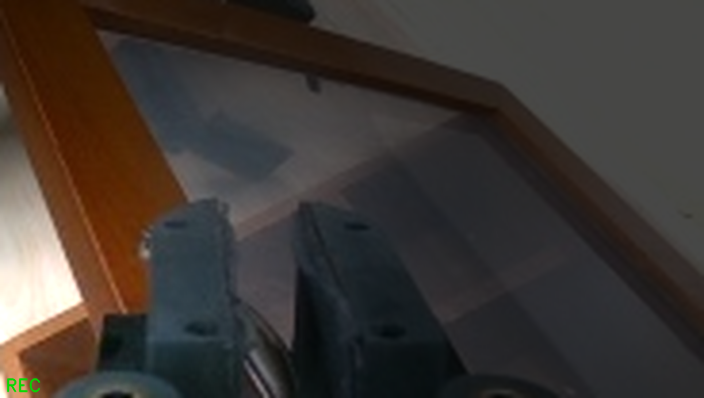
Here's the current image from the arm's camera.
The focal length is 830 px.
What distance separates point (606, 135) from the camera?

36.9 cm

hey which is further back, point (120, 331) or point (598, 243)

point (598, 243)

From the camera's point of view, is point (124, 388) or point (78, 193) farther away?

point (78, 193)

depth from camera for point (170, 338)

7.7 cm

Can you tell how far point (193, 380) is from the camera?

7.8 cm

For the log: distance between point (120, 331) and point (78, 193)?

7.7 cm

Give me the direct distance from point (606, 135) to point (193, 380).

31.7 cm

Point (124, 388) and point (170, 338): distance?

0.8 cm

